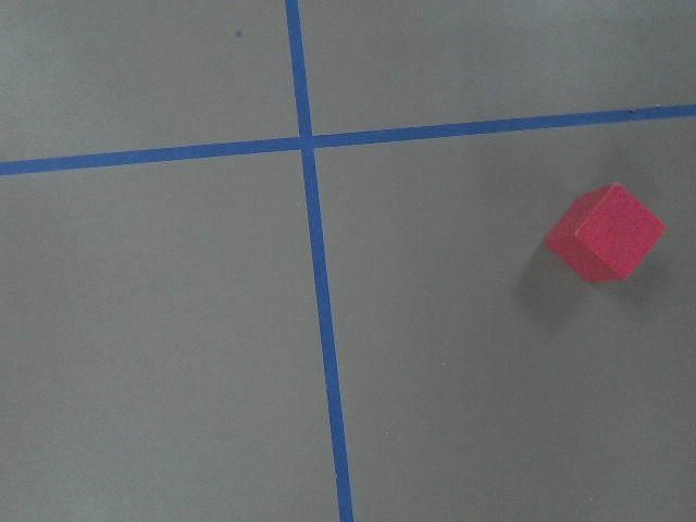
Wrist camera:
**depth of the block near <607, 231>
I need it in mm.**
About 360 millimetres.

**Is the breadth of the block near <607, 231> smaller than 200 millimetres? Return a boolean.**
True

